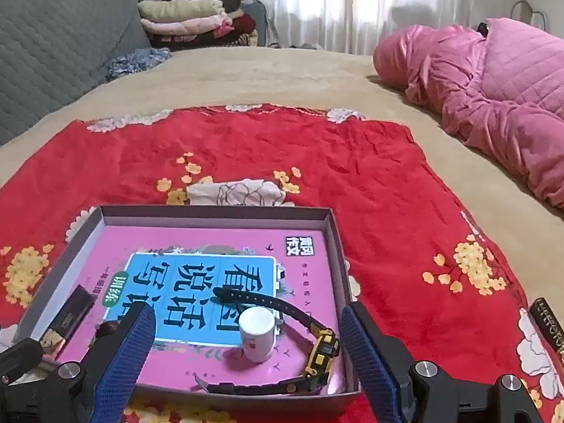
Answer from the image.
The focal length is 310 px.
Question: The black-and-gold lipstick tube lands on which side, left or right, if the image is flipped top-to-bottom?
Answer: left

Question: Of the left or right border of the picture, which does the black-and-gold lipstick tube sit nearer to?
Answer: left

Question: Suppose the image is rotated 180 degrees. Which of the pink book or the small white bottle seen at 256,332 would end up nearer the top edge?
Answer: the small white bottle

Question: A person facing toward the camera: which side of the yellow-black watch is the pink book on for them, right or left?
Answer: right

